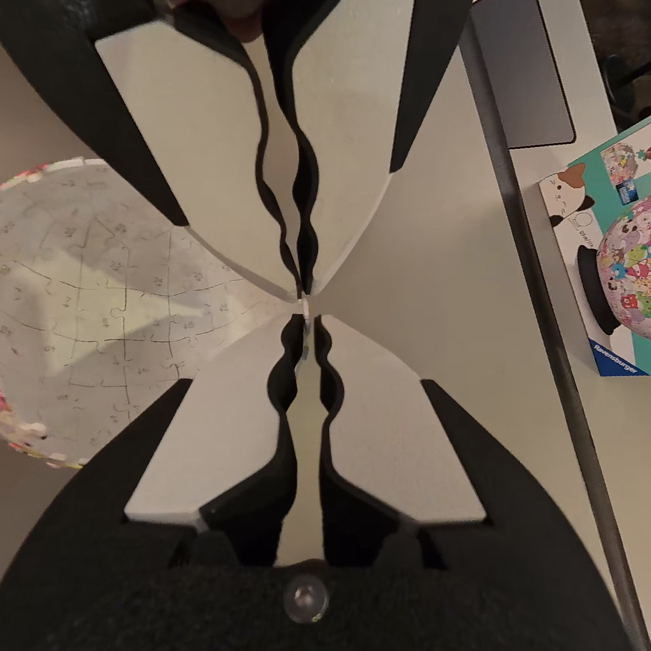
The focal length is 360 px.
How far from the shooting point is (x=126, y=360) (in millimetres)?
165

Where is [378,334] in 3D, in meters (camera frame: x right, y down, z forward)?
(0.039, 0.008, 0.275)

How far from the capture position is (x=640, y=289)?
304mm

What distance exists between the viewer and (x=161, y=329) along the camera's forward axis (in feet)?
0.606

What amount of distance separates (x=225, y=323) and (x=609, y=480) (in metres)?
0.369

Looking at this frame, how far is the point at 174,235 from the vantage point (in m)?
0.172

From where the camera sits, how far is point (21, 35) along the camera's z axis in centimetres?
6.3

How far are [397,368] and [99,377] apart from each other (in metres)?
0.117

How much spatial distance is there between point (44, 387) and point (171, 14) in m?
0.103

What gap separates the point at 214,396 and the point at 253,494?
29mm

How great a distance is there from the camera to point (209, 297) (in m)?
0.194

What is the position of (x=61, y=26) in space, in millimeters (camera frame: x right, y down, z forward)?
(-46, -51, 64)

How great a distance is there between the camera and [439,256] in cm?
30.5

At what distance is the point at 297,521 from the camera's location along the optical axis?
0.756ft

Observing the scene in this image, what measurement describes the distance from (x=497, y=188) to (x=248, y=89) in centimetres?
31.7

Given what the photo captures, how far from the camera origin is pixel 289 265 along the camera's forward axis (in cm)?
12.1

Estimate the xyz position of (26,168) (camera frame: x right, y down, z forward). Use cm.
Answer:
(-17.4, -9.0, 20.9)
